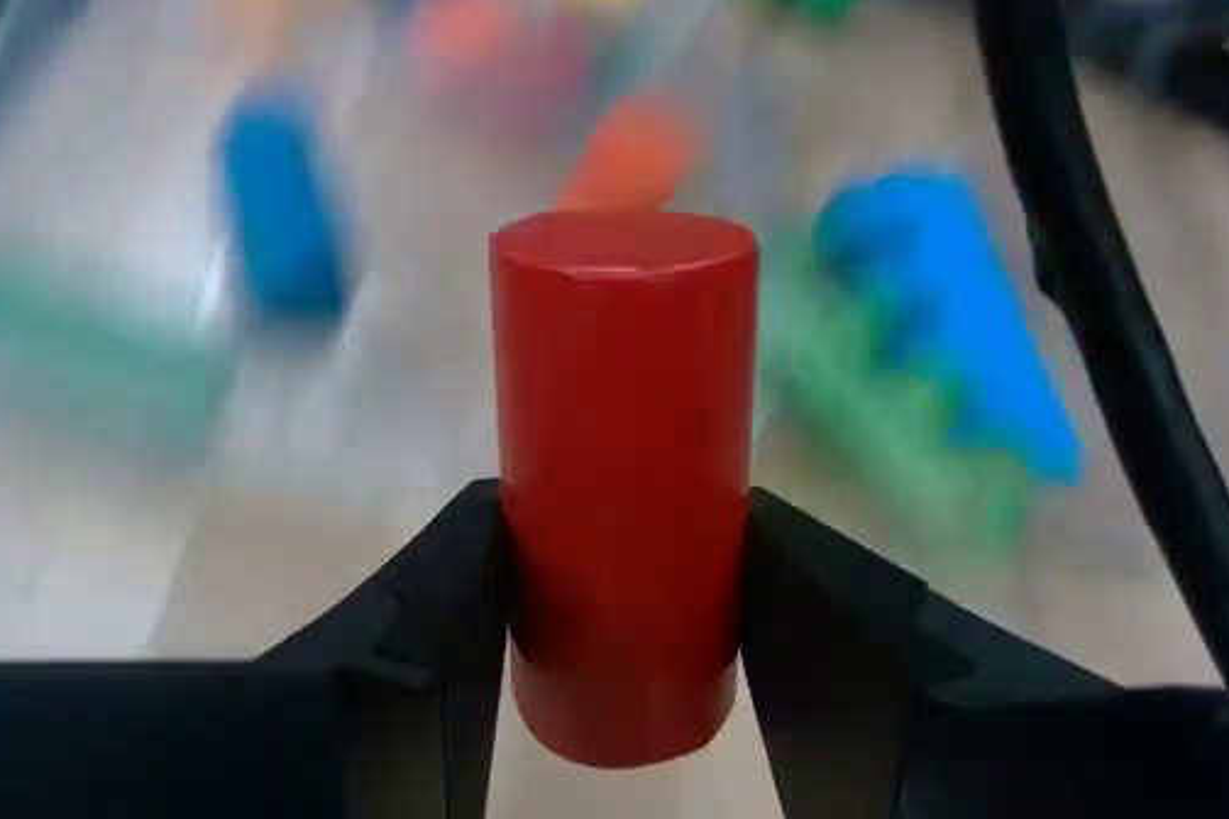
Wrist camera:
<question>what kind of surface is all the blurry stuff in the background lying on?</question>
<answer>a light beige surface</answer>
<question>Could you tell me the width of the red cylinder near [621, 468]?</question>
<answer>27 millimeters</answer>
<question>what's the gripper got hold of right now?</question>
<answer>a red cylinder</answer>
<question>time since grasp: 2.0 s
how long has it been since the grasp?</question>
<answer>2.0 s</answer>
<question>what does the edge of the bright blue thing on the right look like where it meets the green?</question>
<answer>it looks jagged, with a row of bumps or teeth along it.</answer>
